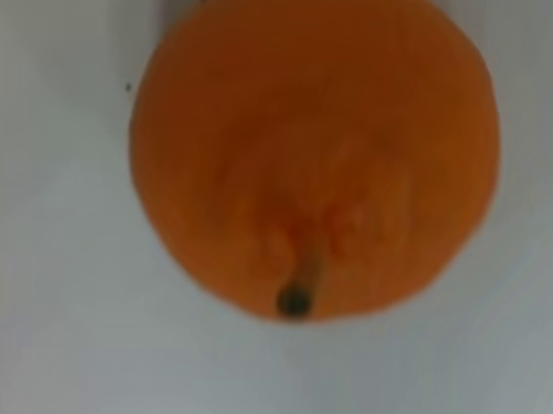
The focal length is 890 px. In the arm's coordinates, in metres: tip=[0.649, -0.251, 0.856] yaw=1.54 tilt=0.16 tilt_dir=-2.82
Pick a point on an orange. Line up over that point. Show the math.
Orange: at (316, 139)
Going straight down, the gripper lands at: (320, 247)
Gap right in the picture ≈ -0.002 m
Gap up in the picture ≈ 0.019 m
Picture right, in the arm's axes = (cos(yaw), sin(yaw)) = (cos(1.54), sin(1.54)) = (0.031, 1.000)
Picture up, in the arm's axes = (-sin(yaw), cos(yaw)) = (-1.000, 0.031)
Move = gap right × picture right + gap up × picture up = -0.002 × (0.031, 1.000) + 0.019 × (-1.000, 0.031) = (-0.019, -0.001) m
Goal = tip + move = (0.649, -0.251) + (-0.019, -0.001) = (0.630, -0.252) m
Distance to move = √((-0.019)² + (-0.001)²) = 0.019 m
Lined up already (within 0.02 m)? 0.019 < 0.02, so yes
